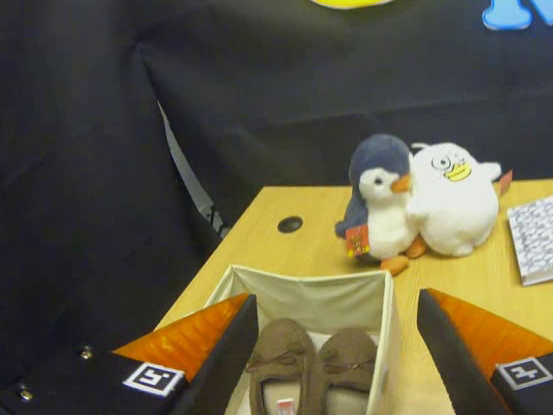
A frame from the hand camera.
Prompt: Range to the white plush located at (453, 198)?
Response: I'd say 15.6 inches.

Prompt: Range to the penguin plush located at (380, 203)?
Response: I'd say 16.6 inches.

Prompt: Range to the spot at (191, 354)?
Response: I'd say 4.2 inches.

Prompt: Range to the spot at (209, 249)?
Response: I'd say 39.7 inches.

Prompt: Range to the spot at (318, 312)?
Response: I'd say 14.0 inches.

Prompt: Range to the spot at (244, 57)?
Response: I'd say 24.8 inches.

